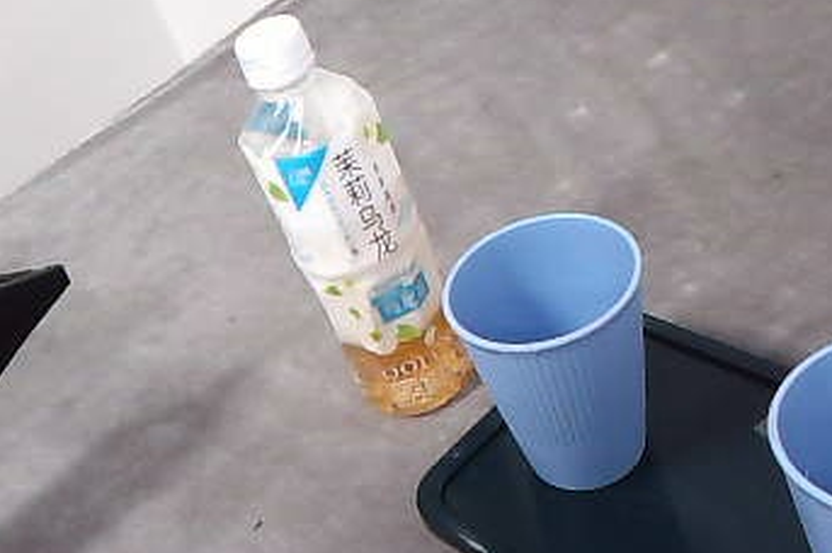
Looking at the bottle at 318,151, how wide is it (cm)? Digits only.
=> 5.8
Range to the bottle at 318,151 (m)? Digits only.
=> 0.457
